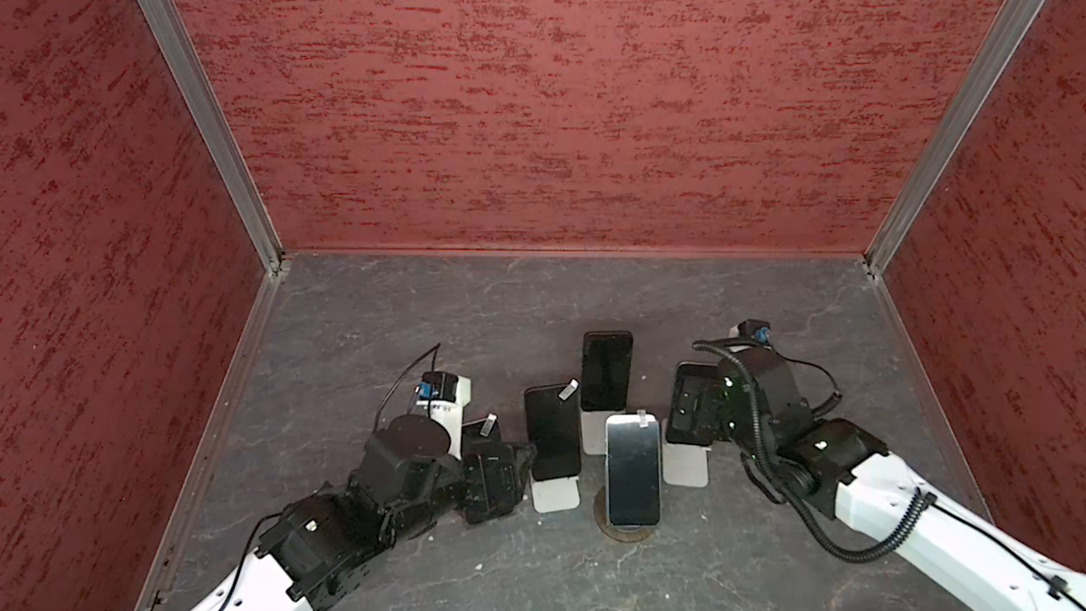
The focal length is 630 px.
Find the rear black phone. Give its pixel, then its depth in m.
(606, 354), 1.073 m
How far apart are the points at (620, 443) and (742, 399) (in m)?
0.260
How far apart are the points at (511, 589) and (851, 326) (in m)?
0.744
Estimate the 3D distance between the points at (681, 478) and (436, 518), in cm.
43.9
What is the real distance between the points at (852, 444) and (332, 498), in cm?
47.5
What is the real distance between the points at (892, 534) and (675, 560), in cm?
43.0
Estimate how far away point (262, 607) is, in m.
0.479
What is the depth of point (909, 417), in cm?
101.7
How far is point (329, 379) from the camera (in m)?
1.056
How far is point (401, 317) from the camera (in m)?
1.144
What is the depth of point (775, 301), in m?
1.167
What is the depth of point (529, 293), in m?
1.182
